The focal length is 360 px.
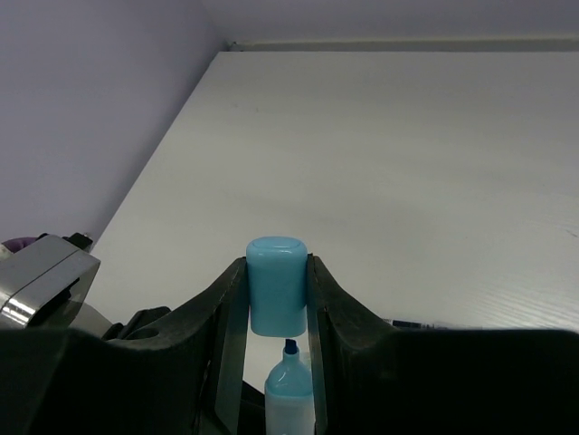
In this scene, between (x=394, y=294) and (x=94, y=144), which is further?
(x=94, y=144)

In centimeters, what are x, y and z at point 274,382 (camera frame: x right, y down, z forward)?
(-0.7, 7.0, 15.3)

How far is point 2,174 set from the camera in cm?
49.7

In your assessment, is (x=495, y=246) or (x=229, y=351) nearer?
(x=229, y=351)

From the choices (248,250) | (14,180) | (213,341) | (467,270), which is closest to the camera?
(213,341)

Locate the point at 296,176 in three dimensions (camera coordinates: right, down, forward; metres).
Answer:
(0.007, -0.062, 0.508)

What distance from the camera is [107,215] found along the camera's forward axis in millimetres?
640

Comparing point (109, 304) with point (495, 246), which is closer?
point (495, 246)

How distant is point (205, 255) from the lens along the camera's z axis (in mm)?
504

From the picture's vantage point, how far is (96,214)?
62.4 cm

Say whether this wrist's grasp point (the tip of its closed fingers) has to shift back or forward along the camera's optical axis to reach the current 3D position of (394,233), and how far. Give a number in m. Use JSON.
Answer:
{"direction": "forward", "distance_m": 0.264}

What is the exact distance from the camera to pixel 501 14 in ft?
1.552

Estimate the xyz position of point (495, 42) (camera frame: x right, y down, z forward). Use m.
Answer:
(0.286, -0.250, 0.496)

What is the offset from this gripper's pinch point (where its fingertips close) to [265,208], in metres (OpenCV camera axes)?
(-0.031, -0.035, 0.352)

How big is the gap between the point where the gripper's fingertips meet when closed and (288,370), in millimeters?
45

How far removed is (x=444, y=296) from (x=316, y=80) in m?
0.399

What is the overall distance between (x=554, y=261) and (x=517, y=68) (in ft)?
0.858

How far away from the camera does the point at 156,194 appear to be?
1.984 feet

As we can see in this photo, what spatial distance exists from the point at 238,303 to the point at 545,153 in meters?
0.418

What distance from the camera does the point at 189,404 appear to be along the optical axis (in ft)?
0.202

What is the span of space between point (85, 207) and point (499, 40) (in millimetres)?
691

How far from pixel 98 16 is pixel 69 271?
0.579 m

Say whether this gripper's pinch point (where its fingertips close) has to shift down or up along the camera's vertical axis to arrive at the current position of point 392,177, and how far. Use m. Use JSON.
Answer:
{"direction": "up", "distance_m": 0.073}

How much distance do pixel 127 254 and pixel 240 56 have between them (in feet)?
1.422

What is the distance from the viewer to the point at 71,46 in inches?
20.89

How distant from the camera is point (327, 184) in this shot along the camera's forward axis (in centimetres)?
48.0

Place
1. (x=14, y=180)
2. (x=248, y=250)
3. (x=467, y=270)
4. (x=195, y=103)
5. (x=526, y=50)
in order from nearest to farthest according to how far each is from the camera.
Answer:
1. (x=248, y=250)
2. (x=467, y=270)
3. (x=526, y=50)
4. (x=14, y=180)
5. (x=195, y=103)
